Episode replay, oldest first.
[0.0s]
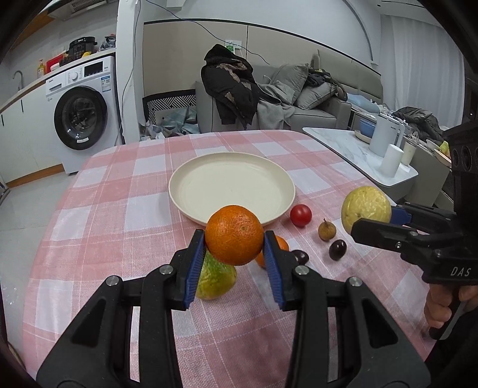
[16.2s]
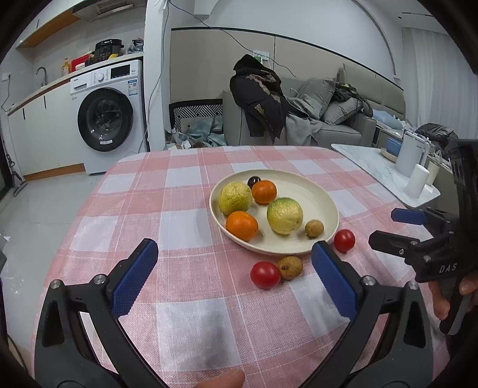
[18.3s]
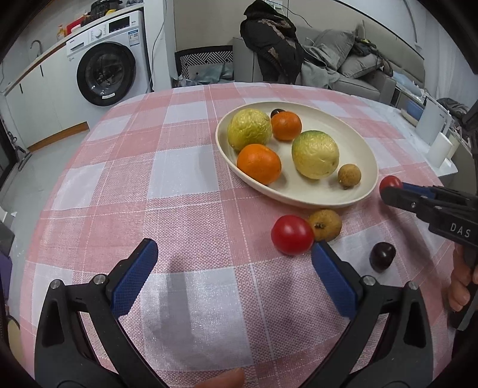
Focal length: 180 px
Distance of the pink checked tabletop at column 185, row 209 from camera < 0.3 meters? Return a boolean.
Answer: true
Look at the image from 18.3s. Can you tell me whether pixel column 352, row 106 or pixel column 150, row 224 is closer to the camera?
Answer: pixel column 150, row 224
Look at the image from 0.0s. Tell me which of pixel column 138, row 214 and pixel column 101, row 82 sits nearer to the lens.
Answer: Pixel column 138, row 214, it seems.
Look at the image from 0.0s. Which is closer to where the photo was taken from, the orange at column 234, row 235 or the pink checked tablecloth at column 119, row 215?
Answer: The orange is closer to the camera.
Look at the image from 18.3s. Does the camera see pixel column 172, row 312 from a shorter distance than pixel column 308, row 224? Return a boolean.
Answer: true
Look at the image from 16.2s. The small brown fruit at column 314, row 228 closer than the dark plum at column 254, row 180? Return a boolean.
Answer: true
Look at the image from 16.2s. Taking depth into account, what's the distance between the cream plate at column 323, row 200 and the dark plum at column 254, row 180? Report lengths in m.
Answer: They're about 0.147 meters apart.
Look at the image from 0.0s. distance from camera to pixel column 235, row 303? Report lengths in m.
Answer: The depth is 0.181 meters.
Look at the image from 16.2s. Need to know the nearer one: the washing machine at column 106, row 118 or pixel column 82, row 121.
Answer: Looks like pixel column 82, row 121.
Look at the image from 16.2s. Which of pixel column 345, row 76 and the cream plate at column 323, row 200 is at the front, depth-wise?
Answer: Going with the cream plate at column 323, row 200.
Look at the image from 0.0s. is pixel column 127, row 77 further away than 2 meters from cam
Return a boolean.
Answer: false
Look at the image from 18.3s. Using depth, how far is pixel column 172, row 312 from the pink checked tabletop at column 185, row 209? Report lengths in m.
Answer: It comes to 0.103 meters.
